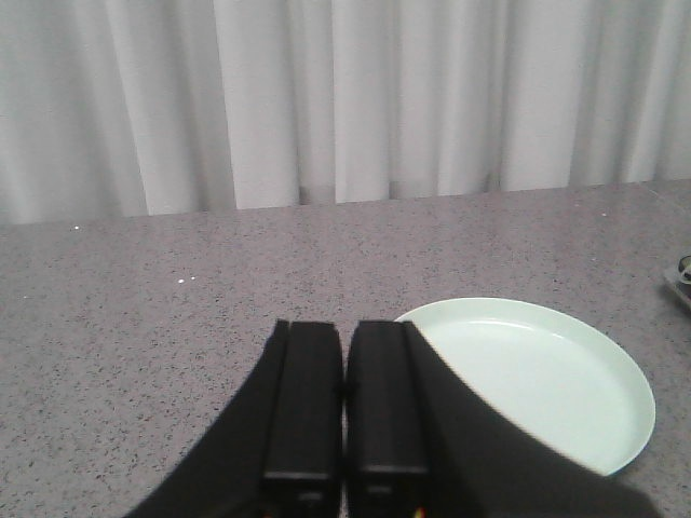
Checking the surface at <72, 23> against the surface at <531, 283>, the one with less depth is the surface at <531, 283>.
Of the surface at <583, 419> and the surface at <363, 80>, the one sitting further away is the surface at <363, 80>.
Between the surface at <444, 113> and the surface at <242, 417>, the one more in the foreground is the surface at <242, 417>.
The range from the camera to the surface at <252, 205> is 28 inches.
The surface at <252, 205> and the surface at <444, 113> sit about 11 inches from each other.
